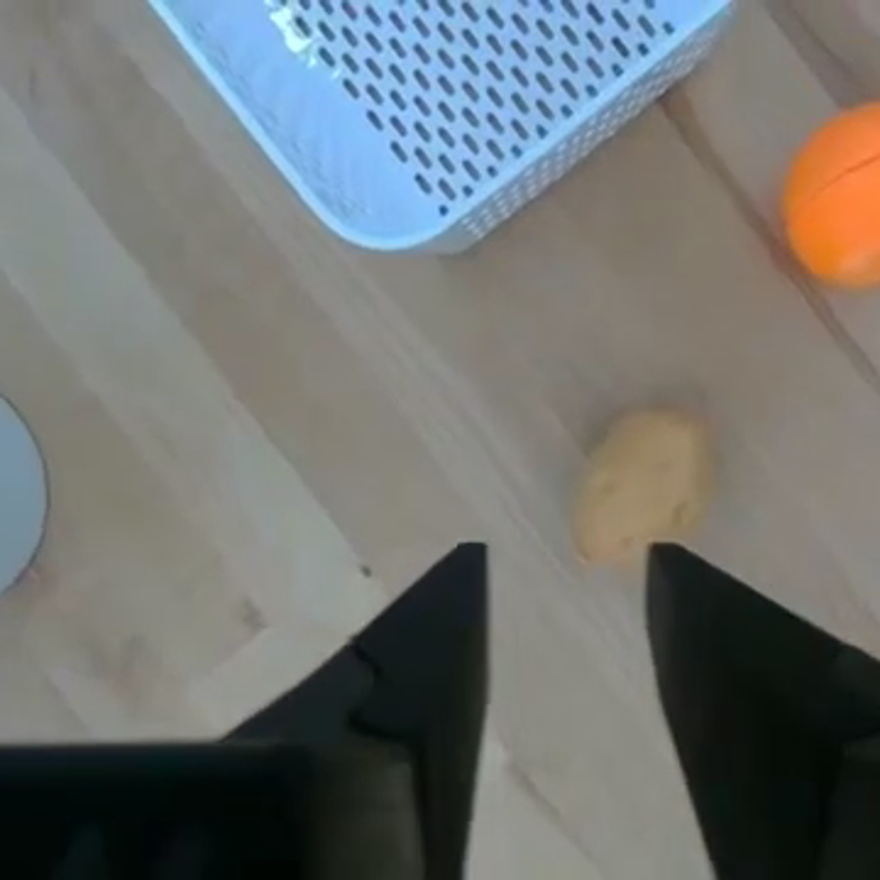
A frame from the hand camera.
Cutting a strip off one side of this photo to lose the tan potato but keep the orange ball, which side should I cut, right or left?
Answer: left
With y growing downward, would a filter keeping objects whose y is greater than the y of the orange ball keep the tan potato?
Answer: yes
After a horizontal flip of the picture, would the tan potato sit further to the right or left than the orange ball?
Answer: right
